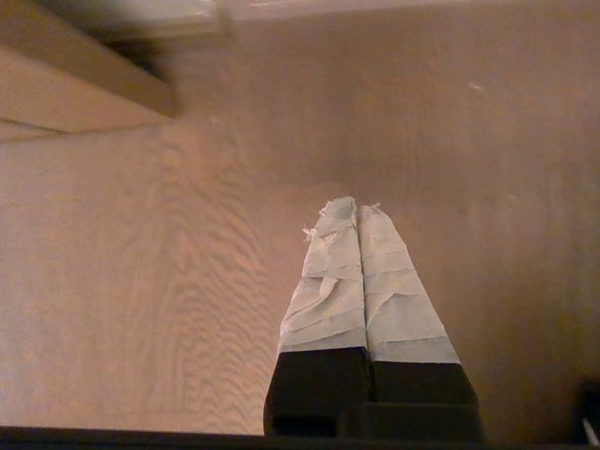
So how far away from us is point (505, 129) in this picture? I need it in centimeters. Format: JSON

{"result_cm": 52.1}

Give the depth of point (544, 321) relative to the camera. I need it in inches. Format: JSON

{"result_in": 21.3}

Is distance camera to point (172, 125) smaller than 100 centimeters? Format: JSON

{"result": true}

